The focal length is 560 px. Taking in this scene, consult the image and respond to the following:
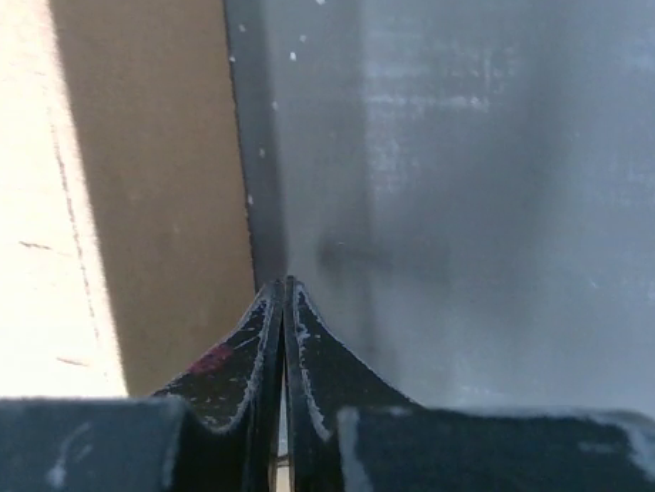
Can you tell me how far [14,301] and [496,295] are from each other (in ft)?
0.396

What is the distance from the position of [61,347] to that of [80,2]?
0.253ft

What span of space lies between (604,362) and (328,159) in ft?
0.287

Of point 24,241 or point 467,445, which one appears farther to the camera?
point 24,241

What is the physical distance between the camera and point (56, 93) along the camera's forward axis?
10.3 cm

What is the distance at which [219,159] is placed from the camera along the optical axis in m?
0.154

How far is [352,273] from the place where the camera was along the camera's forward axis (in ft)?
0.538

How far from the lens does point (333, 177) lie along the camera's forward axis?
0.511 feet

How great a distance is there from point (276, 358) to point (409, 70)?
3.17 inches

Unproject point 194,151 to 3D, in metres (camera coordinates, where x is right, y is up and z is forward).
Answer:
(-0.034, 0.024, 0.142)

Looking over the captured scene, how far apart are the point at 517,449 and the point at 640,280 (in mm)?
117

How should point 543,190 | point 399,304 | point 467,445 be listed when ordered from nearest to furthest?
point 467,445 → point 543,190 → point 399,304

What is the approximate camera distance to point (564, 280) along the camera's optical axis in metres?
0.139

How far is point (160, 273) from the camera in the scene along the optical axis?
0.132m

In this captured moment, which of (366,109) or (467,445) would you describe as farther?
(366,109)

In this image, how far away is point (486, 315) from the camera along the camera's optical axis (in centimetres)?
15.1

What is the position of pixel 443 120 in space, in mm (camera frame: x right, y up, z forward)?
(29, 31, 138)

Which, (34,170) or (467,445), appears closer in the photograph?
(467,445)

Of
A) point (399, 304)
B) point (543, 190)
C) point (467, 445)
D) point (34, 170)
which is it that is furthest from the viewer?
point (399, 304)

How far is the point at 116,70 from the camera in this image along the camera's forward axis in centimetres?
11.4

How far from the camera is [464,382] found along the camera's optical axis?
0.161 metres

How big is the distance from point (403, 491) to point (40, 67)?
10.5 centimetres

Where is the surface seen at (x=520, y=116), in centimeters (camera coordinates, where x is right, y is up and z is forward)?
(4.5, 3.0, 13.0)
